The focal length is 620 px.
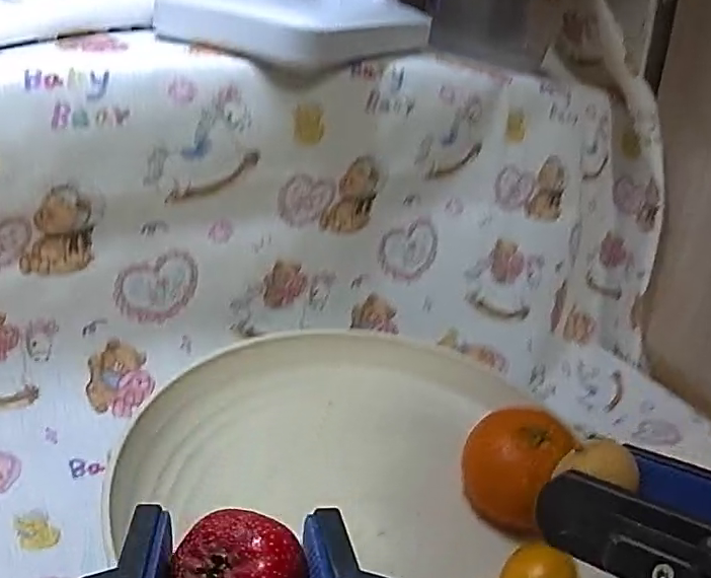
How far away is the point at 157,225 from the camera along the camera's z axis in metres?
0.236

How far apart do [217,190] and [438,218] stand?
0.128 meters

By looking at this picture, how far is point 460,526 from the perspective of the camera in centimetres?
22.7

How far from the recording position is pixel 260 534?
102 millimetres

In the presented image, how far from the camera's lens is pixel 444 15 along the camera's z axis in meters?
0.329

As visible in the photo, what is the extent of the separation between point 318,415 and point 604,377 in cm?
23.2

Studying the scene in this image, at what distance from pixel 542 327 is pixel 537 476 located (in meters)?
0.154

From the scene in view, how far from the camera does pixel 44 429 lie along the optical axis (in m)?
0.227

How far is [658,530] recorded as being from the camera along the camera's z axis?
11.3 cm

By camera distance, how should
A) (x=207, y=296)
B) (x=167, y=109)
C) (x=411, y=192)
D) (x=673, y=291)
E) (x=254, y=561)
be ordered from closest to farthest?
(x=254, y=561) < (x=167, y=109) < (x=207, y=296) < (x=411, y=192) < (x=673, y=291)

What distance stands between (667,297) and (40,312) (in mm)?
385

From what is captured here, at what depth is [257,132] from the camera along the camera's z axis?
24.0cm

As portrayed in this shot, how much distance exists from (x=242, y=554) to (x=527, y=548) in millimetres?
135

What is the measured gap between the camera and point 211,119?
22.5 cm

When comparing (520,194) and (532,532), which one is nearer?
(532,532)

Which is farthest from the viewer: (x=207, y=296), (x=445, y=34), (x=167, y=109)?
(x=445, y=34)

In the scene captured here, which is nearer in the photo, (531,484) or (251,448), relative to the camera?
(531,484)

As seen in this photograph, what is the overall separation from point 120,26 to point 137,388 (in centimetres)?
16.1

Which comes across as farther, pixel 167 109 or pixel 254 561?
pixel 167 109

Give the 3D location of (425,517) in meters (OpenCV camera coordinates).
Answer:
(0.029, 0.086, 0.228)

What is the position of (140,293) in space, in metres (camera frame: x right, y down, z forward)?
(-0.088, 0.001, 0.244)

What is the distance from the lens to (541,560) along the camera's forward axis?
0.190 metres

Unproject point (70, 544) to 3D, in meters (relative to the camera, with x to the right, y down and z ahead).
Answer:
(-0.098, 0.089, 0.188)
